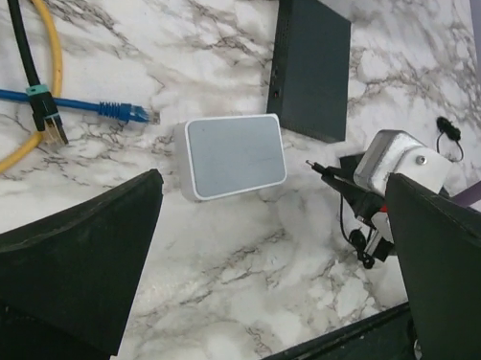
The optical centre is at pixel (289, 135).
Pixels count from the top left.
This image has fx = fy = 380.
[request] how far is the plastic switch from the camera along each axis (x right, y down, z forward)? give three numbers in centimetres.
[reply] -4.9, 1.9, 33.8
